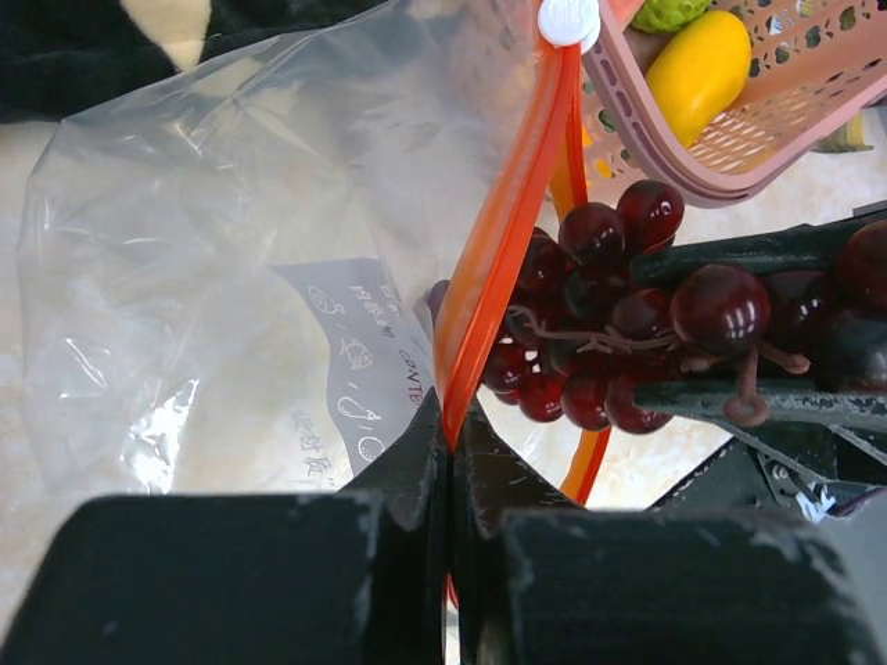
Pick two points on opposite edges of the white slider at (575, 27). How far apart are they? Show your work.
Real size ≈ 1.4 cm
Edges: (538, 27), (599, 27)
Size in the image = 599 − 538 = 61 px
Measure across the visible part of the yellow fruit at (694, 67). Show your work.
Real size ≈ 6.8 cm
Edges: (668, 43), (732, 102)
Size in the image = √((732 − 668)² + (102 − 43)²) = 87 px
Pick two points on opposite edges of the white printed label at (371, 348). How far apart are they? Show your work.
Real size ≈ 5.9 cm
Edges: (329, 365), (413, 333)
Size in the image = √((413 − 329)² + (365 − 333)²) = 90 px
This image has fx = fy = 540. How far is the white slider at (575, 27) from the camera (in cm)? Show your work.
Distance from the camera = focal length × real size / size in the image = 540 × 1.4 / 61 = 12.4 cm
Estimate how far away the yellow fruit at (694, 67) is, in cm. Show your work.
Distance from the camera = focal length × real size / size in the image = 540 × 6.8 / 87 = 42.2 cm
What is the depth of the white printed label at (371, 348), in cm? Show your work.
Distance from the camera = focal length × real size / size in the image = 540 × 5.9 / 90 = 35.4 cm
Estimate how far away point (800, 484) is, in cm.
50.2
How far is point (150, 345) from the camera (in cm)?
31.1
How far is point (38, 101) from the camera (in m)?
0.243
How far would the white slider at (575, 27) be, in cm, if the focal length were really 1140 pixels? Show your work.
Distance from the camera = focal length × real size / size in the image = 1140 × 1.4 / 61 = 26.2 cm
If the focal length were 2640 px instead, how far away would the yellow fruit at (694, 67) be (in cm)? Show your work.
Distance from the camera = focal length × real size / size in the image = 2640 × 6.8 / 87 = 206.3 cm
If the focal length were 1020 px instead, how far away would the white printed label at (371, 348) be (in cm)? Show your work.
Distance from the camera = focal length × real size / size in the image = 1020 × 5.9 / 90 = 66.9 cm
